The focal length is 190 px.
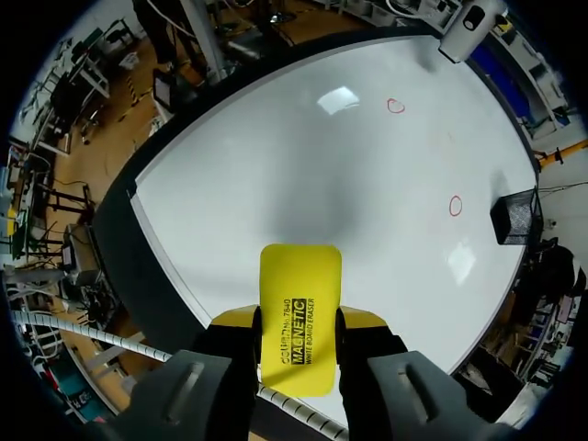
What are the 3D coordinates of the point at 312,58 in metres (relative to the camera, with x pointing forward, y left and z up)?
(0.226, -0.022, 0.268)

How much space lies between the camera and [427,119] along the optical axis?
221mm

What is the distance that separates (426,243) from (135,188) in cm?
40.7

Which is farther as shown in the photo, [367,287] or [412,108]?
[412,108]

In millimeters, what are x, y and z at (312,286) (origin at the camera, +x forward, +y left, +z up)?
(99, -7, -32)

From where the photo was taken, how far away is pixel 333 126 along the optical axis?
0.704 ft

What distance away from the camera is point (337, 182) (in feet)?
0.685

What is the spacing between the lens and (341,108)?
0.713 feet

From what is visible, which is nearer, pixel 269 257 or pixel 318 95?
pixel 269 257

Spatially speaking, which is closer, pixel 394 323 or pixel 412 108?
pixel 394 323

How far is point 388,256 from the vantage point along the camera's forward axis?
203 millimetres

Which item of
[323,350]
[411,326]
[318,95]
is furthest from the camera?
[318,95]

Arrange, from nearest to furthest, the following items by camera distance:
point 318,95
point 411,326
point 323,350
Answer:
point 323,350, point 411,326, point 318,95

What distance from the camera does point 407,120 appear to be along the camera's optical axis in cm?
21.9

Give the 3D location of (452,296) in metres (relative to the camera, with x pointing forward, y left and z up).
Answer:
(0.201, -0.222, -0.103)

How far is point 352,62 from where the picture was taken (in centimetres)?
22.7

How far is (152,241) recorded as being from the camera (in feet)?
0.652

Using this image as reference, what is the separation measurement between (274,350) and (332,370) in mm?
36

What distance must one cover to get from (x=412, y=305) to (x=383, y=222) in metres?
0.114

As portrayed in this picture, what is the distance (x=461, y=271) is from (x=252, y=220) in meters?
0.298

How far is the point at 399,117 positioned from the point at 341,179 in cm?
14.2

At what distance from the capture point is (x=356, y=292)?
20.0 cm

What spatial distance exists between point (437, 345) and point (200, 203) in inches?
15.24
